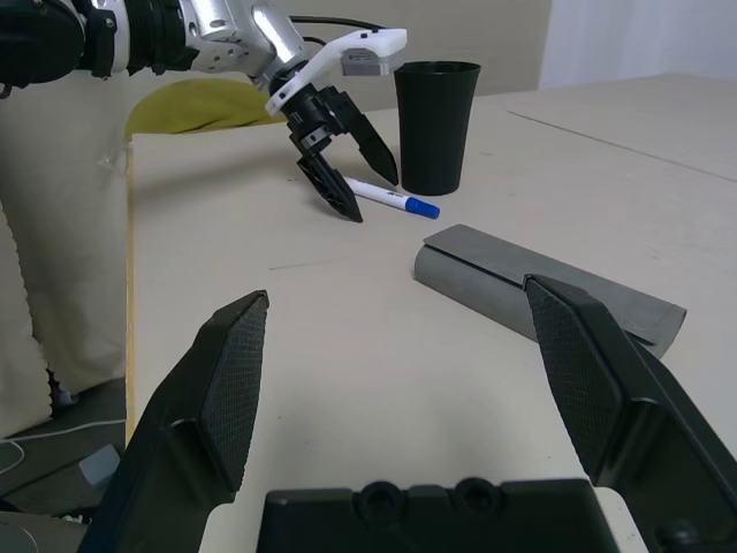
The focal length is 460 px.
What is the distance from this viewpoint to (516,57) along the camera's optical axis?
1298mm

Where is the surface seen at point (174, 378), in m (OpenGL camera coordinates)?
(-0.037, -0.020, -0.088)

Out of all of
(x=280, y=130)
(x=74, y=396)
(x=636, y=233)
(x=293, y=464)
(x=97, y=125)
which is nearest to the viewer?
(x=293, y=464)

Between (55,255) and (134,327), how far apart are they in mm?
963

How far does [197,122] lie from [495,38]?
0.850 m

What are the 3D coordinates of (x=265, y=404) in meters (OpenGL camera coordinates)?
(-0.047, -0.062, -0.216)

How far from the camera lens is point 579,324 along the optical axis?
0.094 m

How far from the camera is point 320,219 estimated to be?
385mm

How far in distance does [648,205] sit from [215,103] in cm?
79.5

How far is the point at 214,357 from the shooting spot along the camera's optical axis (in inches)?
3.66

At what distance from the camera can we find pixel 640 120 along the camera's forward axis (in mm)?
659

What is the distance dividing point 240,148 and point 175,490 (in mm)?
521

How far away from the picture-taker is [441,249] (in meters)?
0.281

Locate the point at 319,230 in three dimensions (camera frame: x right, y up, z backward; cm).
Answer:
(-3.5, 3.6, -36.7)

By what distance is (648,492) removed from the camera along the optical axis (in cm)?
7.8

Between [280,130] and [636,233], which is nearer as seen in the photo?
[636,233]

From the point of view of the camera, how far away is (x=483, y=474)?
19.0cm

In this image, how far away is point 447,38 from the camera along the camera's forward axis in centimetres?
117.8

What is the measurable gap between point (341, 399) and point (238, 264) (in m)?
0.145

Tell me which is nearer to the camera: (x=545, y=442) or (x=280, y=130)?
(x=545, y=442)

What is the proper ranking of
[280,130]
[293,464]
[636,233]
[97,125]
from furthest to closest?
1. [97,125]
2. [280,130]
3. [636,233]
4. [293,464]

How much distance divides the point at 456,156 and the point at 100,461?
3.553ft

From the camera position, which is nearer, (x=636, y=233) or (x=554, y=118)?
(x=636, y=233)
